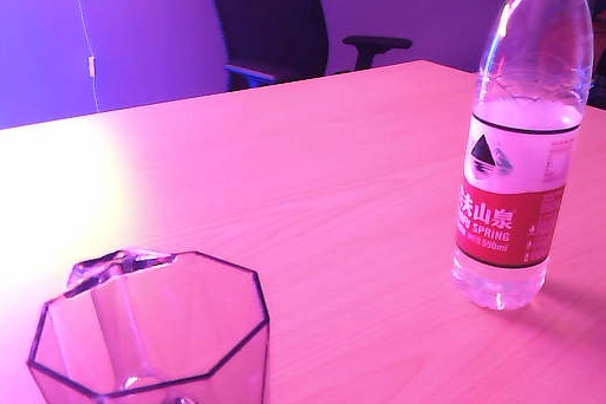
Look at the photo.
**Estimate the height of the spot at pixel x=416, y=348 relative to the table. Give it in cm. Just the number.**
0.0

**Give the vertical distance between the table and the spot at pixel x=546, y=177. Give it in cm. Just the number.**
10.2

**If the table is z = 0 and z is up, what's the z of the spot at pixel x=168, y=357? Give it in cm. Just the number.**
4.6

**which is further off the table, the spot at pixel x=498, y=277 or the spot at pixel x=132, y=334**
spot at pixel x=132, y=334

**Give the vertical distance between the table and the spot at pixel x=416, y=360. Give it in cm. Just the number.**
0.0

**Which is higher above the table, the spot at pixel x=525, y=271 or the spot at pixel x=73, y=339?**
spot at pixel x=73, y=339

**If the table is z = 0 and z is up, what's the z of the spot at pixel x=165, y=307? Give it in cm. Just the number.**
7.8

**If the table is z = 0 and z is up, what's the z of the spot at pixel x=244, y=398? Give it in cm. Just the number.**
8.0

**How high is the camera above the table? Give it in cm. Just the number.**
22.9

